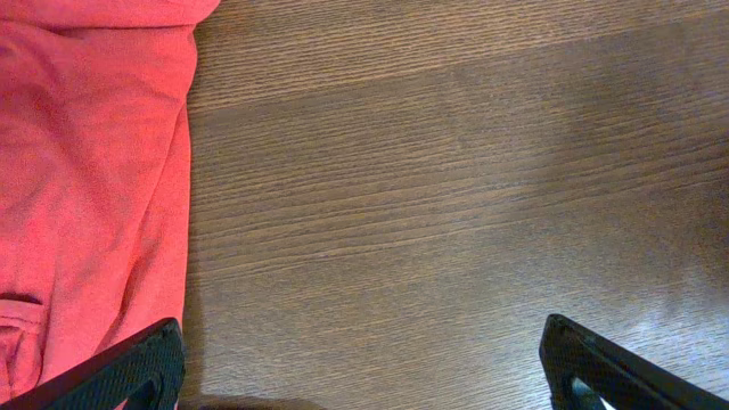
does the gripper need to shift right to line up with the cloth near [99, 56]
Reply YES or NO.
NO
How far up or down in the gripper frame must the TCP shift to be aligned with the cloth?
Up 5.7 centimetres
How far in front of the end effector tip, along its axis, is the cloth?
14.5 centimetres
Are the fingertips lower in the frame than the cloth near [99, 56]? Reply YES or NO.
YES
